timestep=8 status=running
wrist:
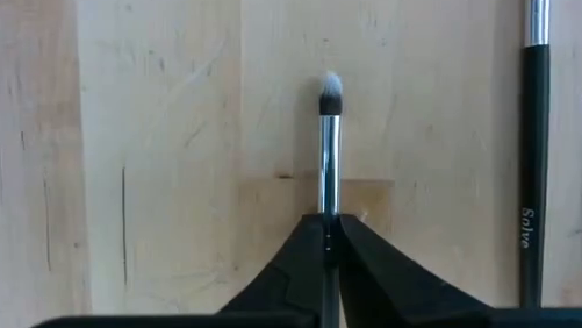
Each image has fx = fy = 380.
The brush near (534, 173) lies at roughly 0.080 meters from the camera.
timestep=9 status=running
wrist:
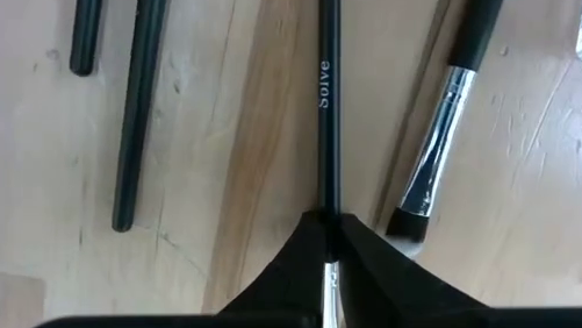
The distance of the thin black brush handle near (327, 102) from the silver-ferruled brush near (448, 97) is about 0.029 meters.
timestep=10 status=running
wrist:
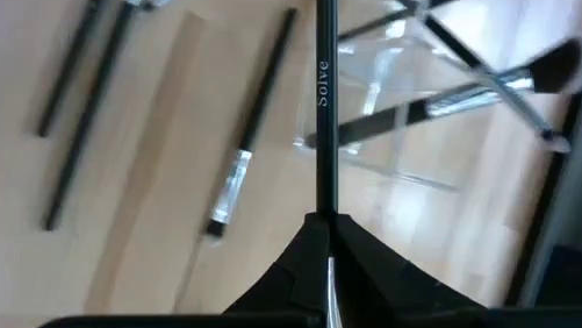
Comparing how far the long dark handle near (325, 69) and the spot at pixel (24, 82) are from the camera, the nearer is the long dark handle near (325, 69).
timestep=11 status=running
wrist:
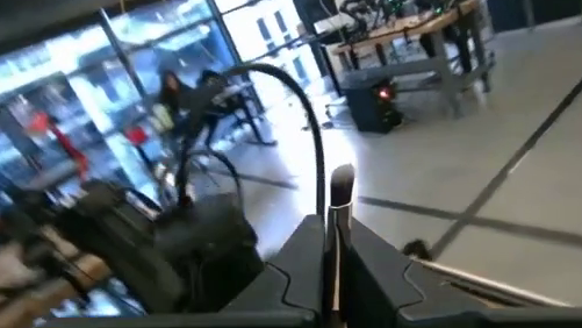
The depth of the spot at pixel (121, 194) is 0.415 meters.
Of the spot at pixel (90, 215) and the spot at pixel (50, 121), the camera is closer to the spot at pixel (90, 215).
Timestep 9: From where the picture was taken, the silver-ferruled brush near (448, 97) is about 0.087 meters away.
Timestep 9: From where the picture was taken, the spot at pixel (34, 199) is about 0.086 meters away.
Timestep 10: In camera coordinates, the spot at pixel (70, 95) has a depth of 0.162 meters.
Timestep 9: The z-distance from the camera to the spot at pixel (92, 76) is 0.079 meters.
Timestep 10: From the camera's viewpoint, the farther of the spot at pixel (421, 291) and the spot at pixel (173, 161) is the spot at pixel (173, 161).
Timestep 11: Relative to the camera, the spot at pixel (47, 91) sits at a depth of 3.722 meters.
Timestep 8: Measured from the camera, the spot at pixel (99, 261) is 0.088 meters away.
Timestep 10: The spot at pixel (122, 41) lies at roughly 0.169 meters from the camera.
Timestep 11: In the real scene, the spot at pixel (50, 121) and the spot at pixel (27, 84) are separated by 0.432 meters, point to point.
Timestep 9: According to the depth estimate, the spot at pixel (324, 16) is 0.079 meters from the camera.
